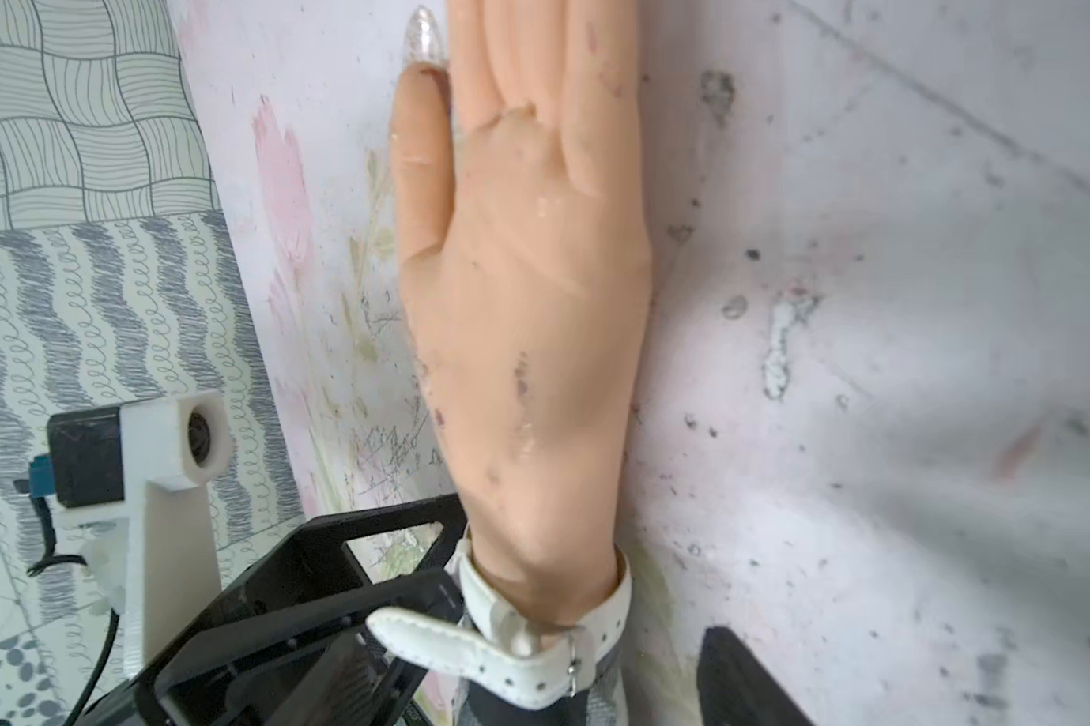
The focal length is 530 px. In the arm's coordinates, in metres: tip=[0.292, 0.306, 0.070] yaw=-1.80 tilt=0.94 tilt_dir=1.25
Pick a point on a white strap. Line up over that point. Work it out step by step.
White strap: at (494, 653)
Going straight down, the gripper lands at: (735, 522)
Error right in the picture ~ -0.031 m
Error up in the picture ~ -0.035 m
Picture right, in the arm's axes = (cos(yaw), sin(yaw)) = (cos(-1.80), sin(-1.80)) = (-0.227, -0.974)
Picture up, in the arm's axes = (-sin(yaw), cos(yaw)) = (0.974, -0.227)
Move = error right * picture right + error up * picture up = -0.031 * (-0.227, -0.974) + (-0.035) * (0.974, -0.227) = (-0.027, 0.038) m
Goal = tip + move = (0.292, 0.306) + (-0.027, 0.038) = (0.265, 0.344) m
Length of the move = sqrt((-0.027)**2 + 0.038**2) = 0.047 m
Lined up before moving (within 0.02 m)? 0.047 >= 0.02, so no
